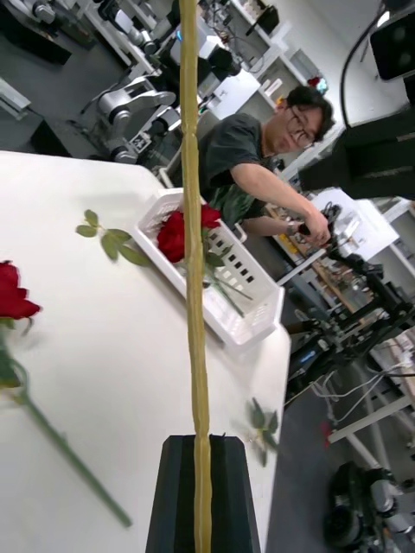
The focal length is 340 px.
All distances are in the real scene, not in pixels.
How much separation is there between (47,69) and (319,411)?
12.811ft

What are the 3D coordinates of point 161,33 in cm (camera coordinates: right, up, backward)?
(-26.9, 147.9, -203.2)

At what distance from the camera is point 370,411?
3.21 m

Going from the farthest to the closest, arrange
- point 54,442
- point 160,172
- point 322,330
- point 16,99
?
point 16,99, point 160,172, point 322,330, point 54,442

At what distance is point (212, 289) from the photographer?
0.84 meters

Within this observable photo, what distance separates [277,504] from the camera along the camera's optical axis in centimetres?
170.0

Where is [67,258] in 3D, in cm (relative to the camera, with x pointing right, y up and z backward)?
(-21.7, 2.8, -53.3)

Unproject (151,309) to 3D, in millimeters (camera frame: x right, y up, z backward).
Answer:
(-97, -60, -614)

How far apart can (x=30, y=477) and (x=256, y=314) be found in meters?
0.62

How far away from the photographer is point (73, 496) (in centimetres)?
32.1

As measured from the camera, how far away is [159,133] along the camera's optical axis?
6.296ft

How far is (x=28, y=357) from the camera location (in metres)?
0.38

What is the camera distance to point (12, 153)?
0.60 m

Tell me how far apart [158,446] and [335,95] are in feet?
19.13

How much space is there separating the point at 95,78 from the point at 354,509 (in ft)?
15.89

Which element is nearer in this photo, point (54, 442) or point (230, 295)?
point (54, 442)

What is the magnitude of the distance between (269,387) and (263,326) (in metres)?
0.15

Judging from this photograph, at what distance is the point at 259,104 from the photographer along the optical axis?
5447mm

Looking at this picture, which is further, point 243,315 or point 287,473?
point 287,473

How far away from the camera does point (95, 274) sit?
55.8cm

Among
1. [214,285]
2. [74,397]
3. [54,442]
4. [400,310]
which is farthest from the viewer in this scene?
[400,310]

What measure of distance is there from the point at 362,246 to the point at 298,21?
4150 millimetres

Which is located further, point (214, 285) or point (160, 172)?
point (160, 172)
